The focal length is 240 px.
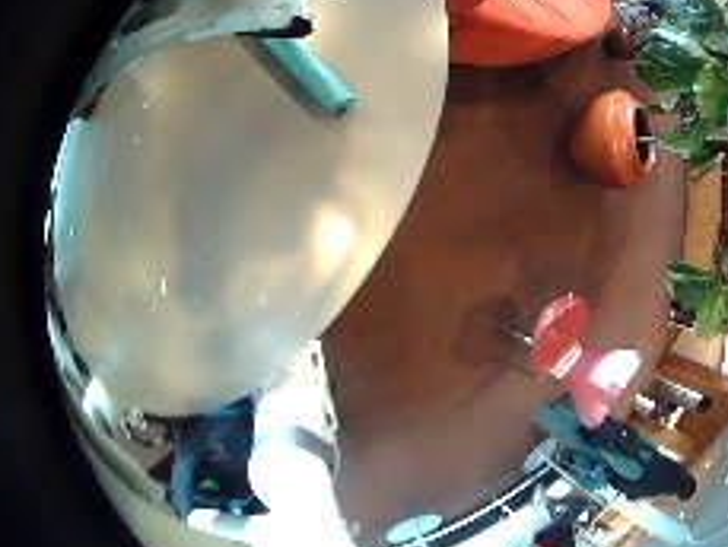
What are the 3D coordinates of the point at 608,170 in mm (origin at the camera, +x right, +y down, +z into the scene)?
(1284, -614, 763)

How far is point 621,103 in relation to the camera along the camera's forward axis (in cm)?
55.6

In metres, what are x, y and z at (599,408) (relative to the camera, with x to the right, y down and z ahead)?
(0.911, 0.625, 0.582)

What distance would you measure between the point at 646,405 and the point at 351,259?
694.3 cm

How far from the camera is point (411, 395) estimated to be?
51.14 inches

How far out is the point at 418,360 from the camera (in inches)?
49.18

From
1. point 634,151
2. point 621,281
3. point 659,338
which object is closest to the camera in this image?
point 634,151

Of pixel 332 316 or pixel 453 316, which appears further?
pixel 453 316

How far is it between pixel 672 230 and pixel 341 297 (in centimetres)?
469.7

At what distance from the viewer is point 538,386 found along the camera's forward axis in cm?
150.1

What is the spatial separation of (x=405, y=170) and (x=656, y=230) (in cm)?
367.0

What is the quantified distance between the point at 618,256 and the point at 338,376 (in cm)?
256.0

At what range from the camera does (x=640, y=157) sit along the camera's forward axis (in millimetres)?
701

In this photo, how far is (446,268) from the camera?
1156 millimetres

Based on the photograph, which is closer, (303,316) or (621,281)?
(303,316)

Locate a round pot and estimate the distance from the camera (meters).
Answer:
(618, 138), 0.618 meters

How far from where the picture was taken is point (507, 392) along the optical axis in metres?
1.435

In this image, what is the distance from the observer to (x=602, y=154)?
0.746m
